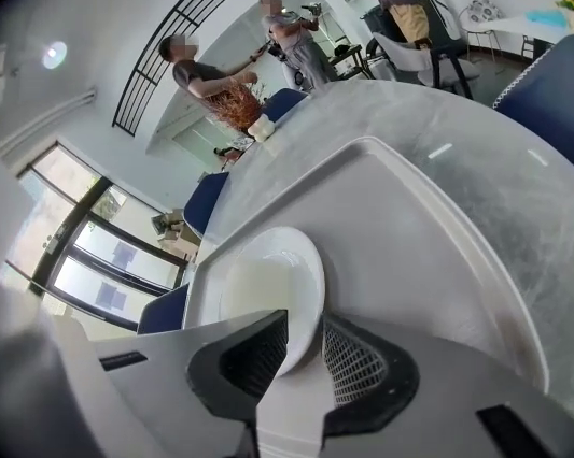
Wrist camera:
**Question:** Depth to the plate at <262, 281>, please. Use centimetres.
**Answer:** 16.1 cm

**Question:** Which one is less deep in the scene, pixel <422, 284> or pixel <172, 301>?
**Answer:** Pixel <422, 284>

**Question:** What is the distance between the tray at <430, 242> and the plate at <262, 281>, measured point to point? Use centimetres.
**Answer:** 14.9 cm

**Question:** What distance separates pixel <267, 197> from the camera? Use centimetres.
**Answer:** 31.1 cm

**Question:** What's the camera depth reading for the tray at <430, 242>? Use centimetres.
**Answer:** 8.4 cm

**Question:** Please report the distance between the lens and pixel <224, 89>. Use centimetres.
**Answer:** 40.9 cm

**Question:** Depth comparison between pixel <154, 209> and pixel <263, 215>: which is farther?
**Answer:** Pixel <154, 209>

